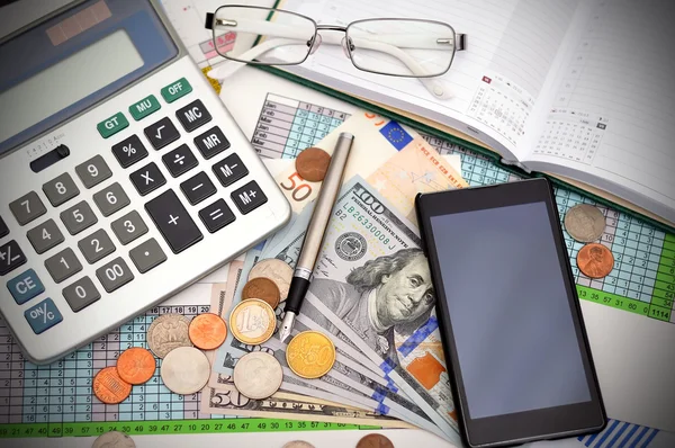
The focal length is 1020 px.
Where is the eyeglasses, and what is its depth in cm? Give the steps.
Location: (353, 39)
Opposite edges: (207, 26), (464, 48)
Size in pixels = √((464 - 207)² + (48 - 26)²) = 258 px
True size ≈ 13.6 cm
Distance from the camera = focal length × true size / size in pixels = 1020 × 13.6 / 258 = 53.8 cm
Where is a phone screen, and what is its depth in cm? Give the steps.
Location: (510, 310)
Opposite edges: (483, 211), (534, 409)
Size in pixels = √((534 - 483)² + (409 - 211)²) = 204 px
True size ≈ 10.1 cm
Distance from the camera = focal length × true size / size in pixels = 1020 × 10.1 / 204 = 50.5 cm
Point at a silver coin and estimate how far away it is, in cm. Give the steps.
Location: (258, 375)
Opposite edges: (233, 378), (282, 372)
Size in pixels = √((282 - 233)² + (378 - 372)²) = 49 px
True size ≈ 2.5 cm
Distance from the camera = focal length × true size / size in pixels = 1020 × 2.5 / 49 = 52.0 cm
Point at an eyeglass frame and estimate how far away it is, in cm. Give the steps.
Location: (332, 27)
Opposite edges: (204, 25), (465, 50)
Size in pixels = √((465 - 204)² + (50 - 25)²) = 262 px
True size ≈ 13.8 cm
Distance from the camera = focal length × true size / size in pixels = 1020 × 13.8 / 262 = 53.7 cm
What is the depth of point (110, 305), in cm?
48.7
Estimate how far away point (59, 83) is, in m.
0.500
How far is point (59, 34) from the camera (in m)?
0.495
